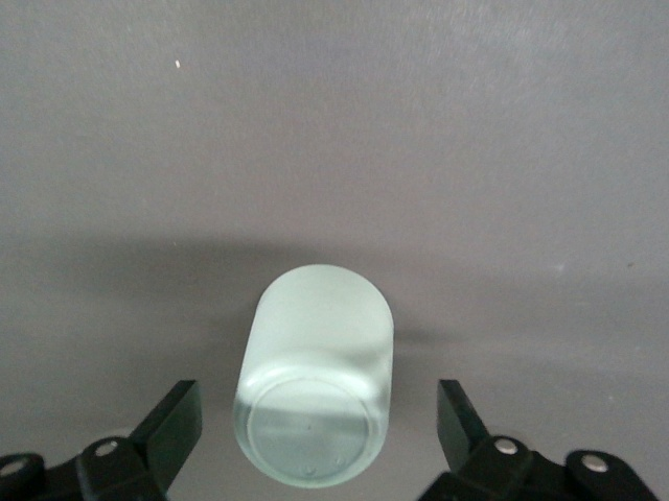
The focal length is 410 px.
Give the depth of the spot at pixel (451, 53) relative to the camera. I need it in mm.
188
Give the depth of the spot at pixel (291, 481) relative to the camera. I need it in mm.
142
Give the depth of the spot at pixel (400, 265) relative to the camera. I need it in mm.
212
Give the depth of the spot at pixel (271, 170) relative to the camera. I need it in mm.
201
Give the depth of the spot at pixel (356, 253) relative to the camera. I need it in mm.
211
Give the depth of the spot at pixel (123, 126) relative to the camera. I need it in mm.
197
